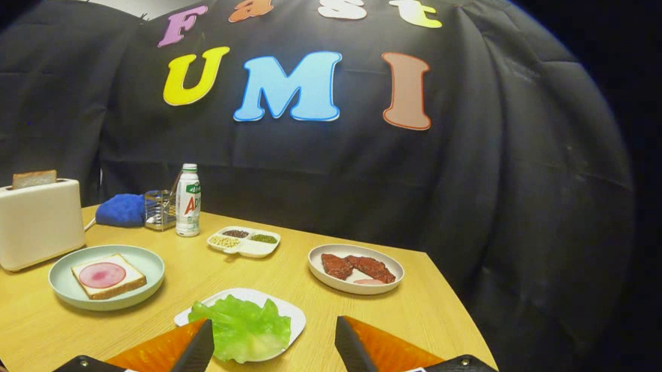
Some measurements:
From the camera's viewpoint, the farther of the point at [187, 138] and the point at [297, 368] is the point at [187, 138].
